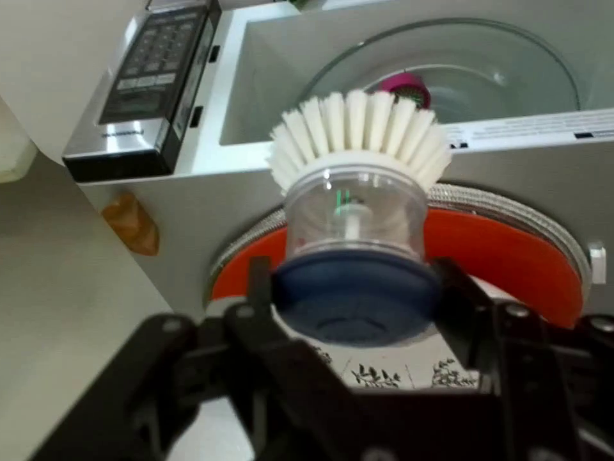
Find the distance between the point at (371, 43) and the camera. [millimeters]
552 mm.

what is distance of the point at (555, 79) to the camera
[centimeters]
57 cm.

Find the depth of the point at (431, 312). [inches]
6 in.

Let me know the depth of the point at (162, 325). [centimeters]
11 cm.

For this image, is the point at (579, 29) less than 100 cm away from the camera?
Yes.

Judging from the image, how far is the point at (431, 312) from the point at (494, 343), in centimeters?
4 cm.

